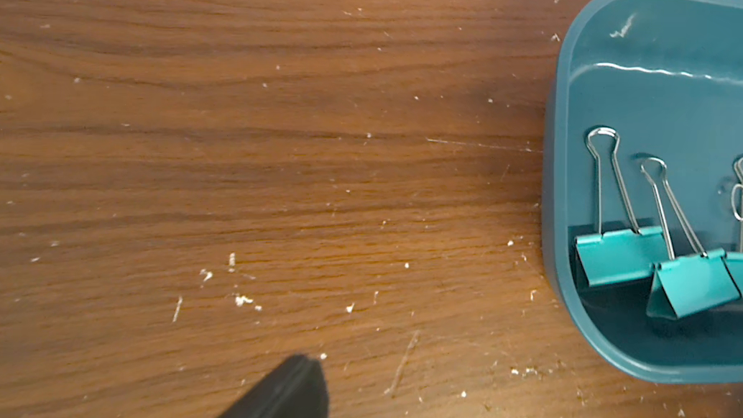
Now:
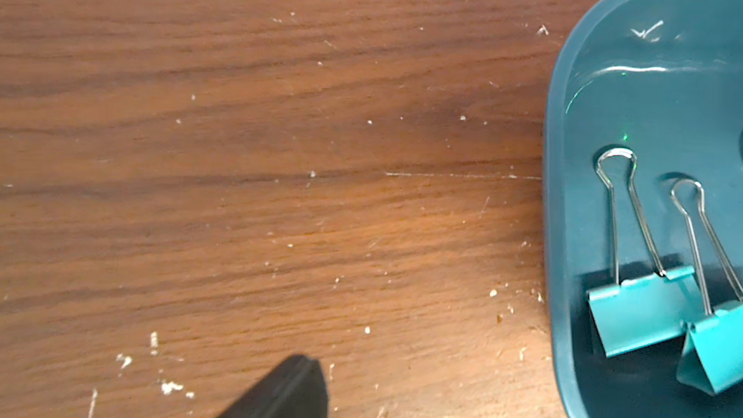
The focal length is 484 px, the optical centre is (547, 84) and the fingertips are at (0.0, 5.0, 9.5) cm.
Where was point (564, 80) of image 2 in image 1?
[566, 66]
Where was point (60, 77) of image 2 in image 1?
[174, 43]
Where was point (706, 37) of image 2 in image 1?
[678, 44]
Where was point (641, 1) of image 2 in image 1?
[632, 3]
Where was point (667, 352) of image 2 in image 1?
[641, 292]
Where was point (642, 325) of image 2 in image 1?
[619, 266]
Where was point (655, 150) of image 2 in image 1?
[632, 134]
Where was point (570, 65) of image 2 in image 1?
[570, 53]
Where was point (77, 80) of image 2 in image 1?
[186, 47]
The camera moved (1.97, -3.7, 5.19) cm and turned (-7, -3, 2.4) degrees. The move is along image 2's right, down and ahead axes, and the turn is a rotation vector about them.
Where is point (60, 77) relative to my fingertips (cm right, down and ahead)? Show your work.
Same point in image 1: (174, 43)
Lens distortion: small
Without the rotation = (174, 43) rotated by (7, 3, -2.4) degrees = (205, 0)
Shift in x = 205 - 60 = 145 px
Pixels from centre = 205 - 547 = -342 px
Depth = (focal length · move right - pixels from centre · move ahead) / shift = (484 · 1.97 - (-342) · 5.19) / 145 = (953.48 - (-1774.98)) / 145 = 2728.46 / 145 = 18.8 cm
Right of the camera = (x - centre x) · depth / focal length = (60 - 547) · 18.8 / 484 = -18.9 cm
Down from the camera = (y - centre y) · depth / focal length = (77 - 84) · 18.8 / 484 = -0.3 cm
Offset = (right, down, depth) - fingertips = (-18.9, -0.3, 18.8) - (0.0, 5.0, 9.5) = (-18.9, -5.3, 9.3) cm
Between the fingers? no
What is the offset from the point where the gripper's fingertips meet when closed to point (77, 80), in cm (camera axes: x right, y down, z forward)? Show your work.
Same point in image 1: (186, 47)
Lens distortion: small
Without the rotation = (186, 47) rotated by (7, 3, -2.4) degrees = (217, 4)
Shift in x = 217 - 77 = 140 px
Pixels from centre = 217 - 547 = -330 px
Depth = (focal length · move right - pixels from centre · move ahead) / shift = (484 · 1.97 - (-330) · 5.19) / 140 = (953.48 - (-1712.7)) / 140 = 2666.18 / 140 = 19.0 cm
Right of the camera = (x - centre x) · depth / focal length = (77 - 547) · 19.0 / 484 = -18.5 cm
Down from the camera = (y - centre y) · depth / focal length = (80 - 84) · 19.0 / 484 = -0.2 cm
Offset = (right, down, depth) - fingertips = (-18.5, -0.2, 19.0) - (0.0, 5.0, 9.5) = (-18.5, -5.2, 9.5) cm
Between the fingers? no
